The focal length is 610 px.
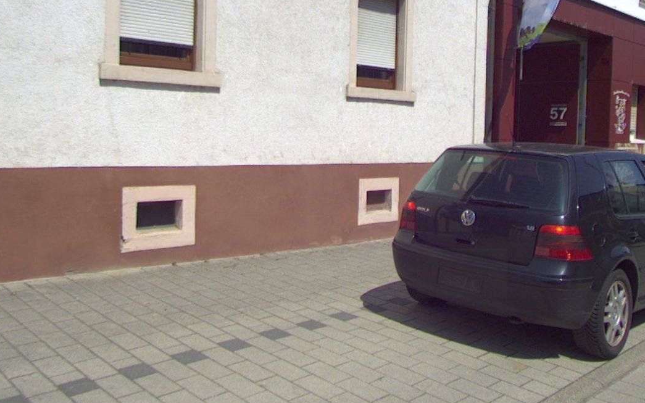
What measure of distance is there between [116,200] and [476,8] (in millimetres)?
6238

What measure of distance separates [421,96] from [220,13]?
3404 mm

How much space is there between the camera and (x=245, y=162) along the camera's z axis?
6.85m

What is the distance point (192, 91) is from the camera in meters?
6.33

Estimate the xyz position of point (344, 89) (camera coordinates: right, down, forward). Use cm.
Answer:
(28, -136, 769)

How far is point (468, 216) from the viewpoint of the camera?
4438 mm

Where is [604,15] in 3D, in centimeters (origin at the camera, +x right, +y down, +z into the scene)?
(558, -353, 1186)

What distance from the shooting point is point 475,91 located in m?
9.47

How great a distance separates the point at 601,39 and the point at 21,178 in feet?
39.2

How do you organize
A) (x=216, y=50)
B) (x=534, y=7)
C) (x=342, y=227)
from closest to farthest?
(x=216, y=50)
(x=342, y=227)
(x=534, y=7)

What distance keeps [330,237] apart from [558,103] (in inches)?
311

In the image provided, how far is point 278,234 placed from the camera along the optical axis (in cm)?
721

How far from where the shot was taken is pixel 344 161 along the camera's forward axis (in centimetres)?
778

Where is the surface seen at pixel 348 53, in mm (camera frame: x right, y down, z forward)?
(333, -1812, 7669)

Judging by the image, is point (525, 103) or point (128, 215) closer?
point (128, 215)

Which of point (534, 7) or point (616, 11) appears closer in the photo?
point (534, 7)

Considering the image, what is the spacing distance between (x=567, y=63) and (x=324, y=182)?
26.3ft

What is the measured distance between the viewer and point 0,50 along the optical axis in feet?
16.9

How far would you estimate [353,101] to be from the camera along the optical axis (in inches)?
308

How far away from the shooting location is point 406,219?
195 inches

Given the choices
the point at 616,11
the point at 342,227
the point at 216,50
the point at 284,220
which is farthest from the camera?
the point at 616,11

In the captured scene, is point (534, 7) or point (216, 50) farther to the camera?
point (534, 7)

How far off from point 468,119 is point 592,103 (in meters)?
4.90
